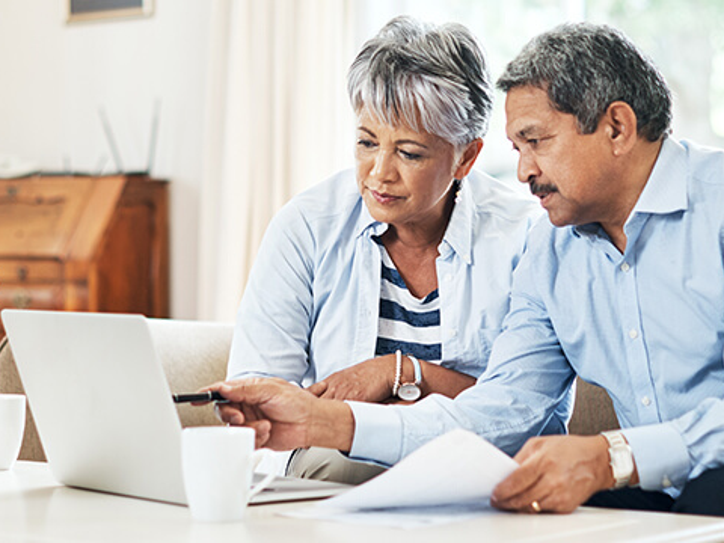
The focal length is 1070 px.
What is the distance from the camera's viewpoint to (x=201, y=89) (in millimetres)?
3895

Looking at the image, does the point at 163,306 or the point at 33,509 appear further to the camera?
the point at 163,306

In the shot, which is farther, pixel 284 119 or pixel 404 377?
pixel 284 119

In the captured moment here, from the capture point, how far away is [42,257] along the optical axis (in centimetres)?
349

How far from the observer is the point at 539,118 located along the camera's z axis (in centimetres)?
149

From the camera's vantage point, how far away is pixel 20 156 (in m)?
4.29

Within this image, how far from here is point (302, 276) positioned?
1.84 meters

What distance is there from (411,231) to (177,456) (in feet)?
2.75

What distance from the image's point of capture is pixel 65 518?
1061 millimetres

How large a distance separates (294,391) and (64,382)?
284mm

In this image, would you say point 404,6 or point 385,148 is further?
point 404,6

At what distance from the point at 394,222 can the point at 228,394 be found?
562mm

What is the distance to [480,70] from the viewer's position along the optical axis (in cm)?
179

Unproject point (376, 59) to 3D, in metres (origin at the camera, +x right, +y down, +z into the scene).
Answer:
(0.02, -0.34, 1.74)

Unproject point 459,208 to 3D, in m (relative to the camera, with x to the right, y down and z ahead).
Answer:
(0.17, -0.11, 1.85)

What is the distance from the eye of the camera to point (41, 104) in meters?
4.27

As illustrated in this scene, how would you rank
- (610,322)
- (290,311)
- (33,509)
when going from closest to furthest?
(33,509), (610,322), (290,311)

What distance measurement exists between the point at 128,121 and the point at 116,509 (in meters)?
3.12

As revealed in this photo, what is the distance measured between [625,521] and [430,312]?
0.82m

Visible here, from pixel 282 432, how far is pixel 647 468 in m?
0.44

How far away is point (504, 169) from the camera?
3455 millimetres

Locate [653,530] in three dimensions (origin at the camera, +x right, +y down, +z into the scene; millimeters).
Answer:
(259, 230, 949)

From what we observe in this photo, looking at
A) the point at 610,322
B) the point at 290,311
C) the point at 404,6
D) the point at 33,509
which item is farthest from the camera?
the point at 404,6
